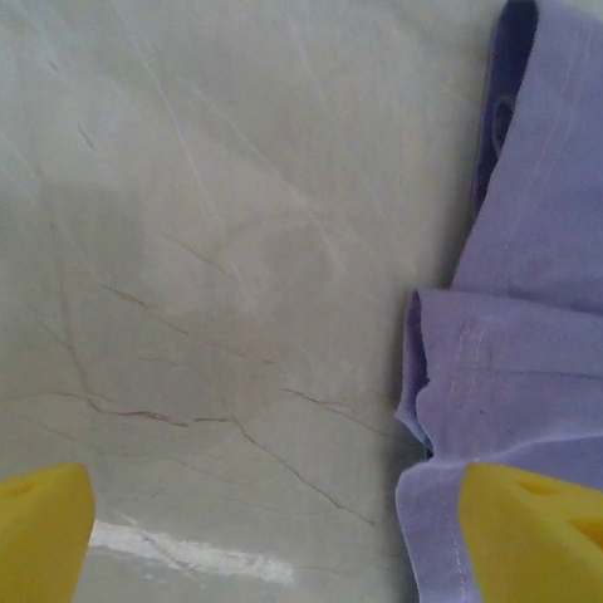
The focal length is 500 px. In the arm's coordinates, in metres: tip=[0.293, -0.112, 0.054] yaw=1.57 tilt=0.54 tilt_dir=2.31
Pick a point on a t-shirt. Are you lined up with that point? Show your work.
T-shirt: pixel (581, 314)
Going straight down, the gripper lands at: (216, 427)
Gap right in the image ≈ 0.116 m
Gap up in the image ≈ 0.024 m
Image right, in the arm's axes = (cos(yaw), sin(yaw)) = (cos(1.57), sin(1.57)) = (0.001, 1.000)
Image up, in the arm's axes = (-sin(yaw), cos(yaw)) = (-1.000, 0.001)
Move = gap right × image right + gap up × image up = 0.116 × (0.001, 1.000) + 0.024 × (-1.000, 0.001) = (-0.024, 0.116) m
Target = tip + move = (0.293, -0.112) + (-0.024, 0.116) = (0.269, 0.004) m
Distance to move = √((-0.024)² + 0.116²) = 0.118 m
Lined up (within 0.02 m)? 0.118 ≥ 0.02, so no
